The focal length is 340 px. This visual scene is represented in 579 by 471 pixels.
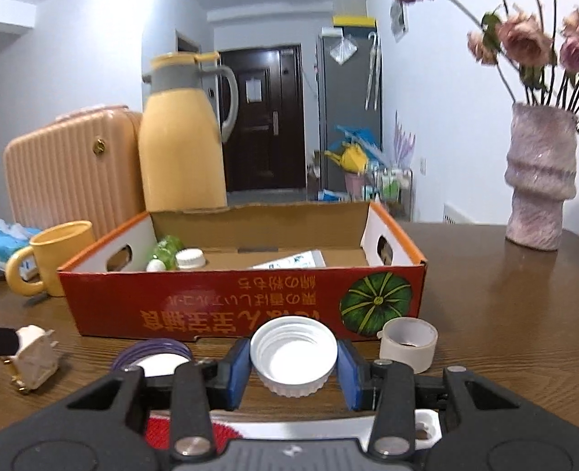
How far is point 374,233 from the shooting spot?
421 millimetres

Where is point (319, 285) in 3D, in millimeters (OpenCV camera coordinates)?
(23, 37, 253)

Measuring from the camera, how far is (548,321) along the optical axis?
268 mm

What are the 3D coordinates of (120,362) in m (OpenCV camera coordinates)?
(-0.135, 0.097, 0.231)

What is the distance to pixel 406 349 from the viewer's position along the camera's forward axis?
22.2 centimetres

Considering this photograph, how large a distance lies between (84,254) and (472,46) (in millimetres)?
659

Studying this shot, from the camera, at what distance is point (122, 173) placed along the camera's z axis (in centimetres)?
49.2

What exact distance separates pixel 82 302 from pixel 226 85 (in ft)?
15.64

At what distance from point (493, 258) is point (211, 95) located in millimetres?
4612

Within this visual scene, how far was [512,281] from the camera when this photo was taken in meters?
0.36

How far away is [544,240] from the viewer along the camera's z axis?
44.7cm

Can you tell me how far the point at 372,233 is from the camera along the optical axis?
1.402 feet

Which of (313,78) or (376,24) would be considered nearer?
(376,24)

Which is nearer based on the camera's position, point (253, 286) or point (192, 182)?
point (253, 286)

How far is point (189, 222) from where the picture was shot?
1.565 feet

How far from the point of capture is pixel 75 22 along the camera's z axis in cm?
223.2

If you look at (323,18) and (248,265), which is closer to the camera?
(248,265)

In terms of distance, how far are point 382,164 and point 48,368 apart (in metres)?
2.32

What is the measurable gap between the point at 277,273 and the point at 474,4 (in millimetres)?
1310

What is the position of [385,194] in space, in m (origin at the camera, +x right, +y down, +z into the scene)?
(0.555, -0.245, 1.918)

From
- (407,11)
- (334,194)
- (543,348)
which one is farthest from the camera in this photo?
(334,194)

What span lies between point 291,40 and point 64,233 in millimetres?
4612

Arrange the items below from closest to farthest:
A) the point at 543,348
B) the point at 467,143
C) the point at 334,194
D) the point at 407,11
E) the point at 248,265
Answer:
the point at 543,348
the point at 248,265
the point at 467,143
the point at 407,11
the point at 334,194
